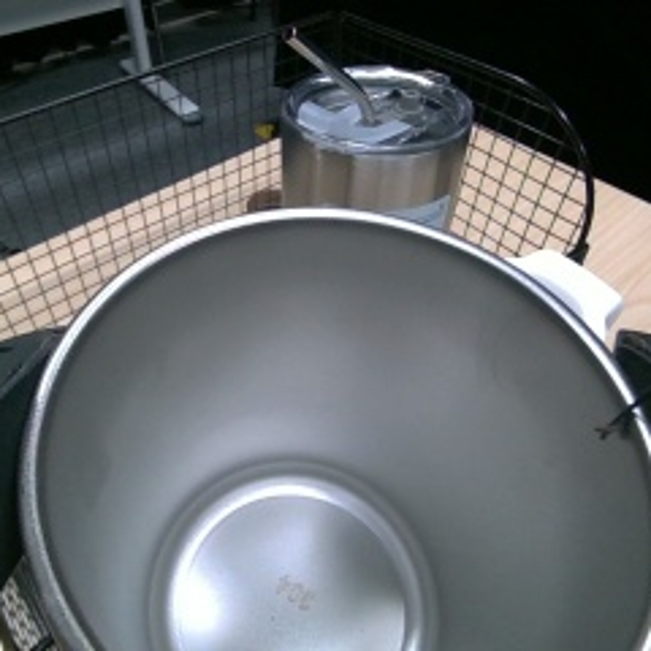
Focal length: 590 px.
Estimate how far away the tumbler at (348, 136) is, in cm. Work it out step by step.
Physical size ≈ 8.0 cm
Edges: (282, 126), (464, 154)
Size in pixels = √((464 - 282)² + (154 - 126)²) = 184 px
Distance = focal length · physical size / size in pixels = 590 · 8.0 / 184 = 25.7 cm
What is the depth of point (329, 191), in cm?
25.9
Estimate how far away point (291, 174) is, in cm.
27.5
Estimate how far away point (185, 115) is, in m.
1.790
